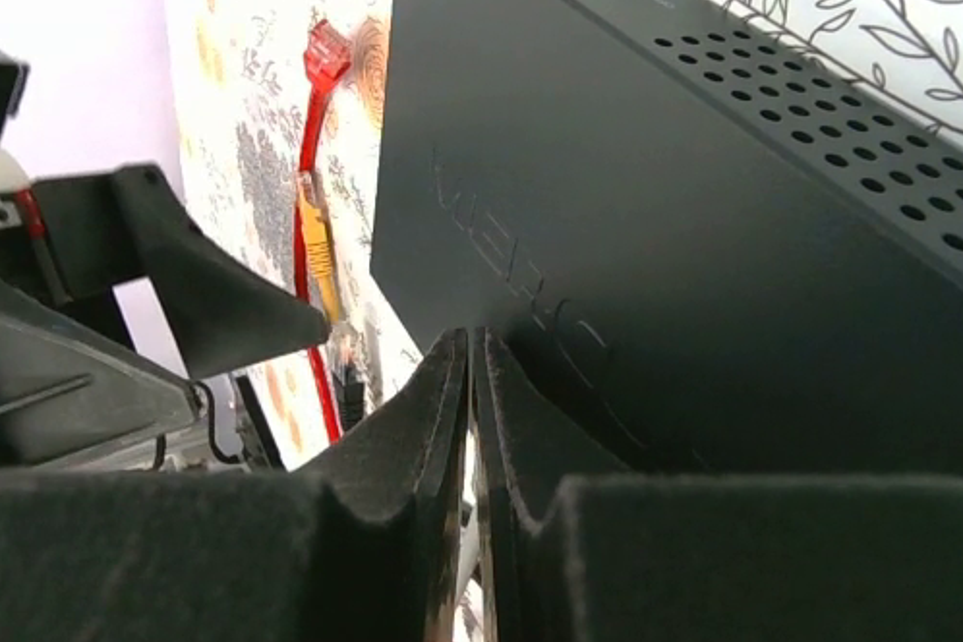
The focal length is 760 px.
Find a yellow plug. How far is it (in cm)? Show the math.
Pixel: (316, 231)
Endpoints: (308, 173), (329, 319)
Apparent size = sqrt((329 - 308)**2 + (319 - 173)**2) = 148 px
Actual size ~ 6.2 cm
Depth = focal length * actual size / apparent size = 760 * 6.2 / 148 = 31.8 cm
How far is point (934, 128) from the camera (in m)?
0.093
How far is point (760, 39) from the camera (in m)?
0.107
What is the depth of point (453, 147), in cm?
14.9
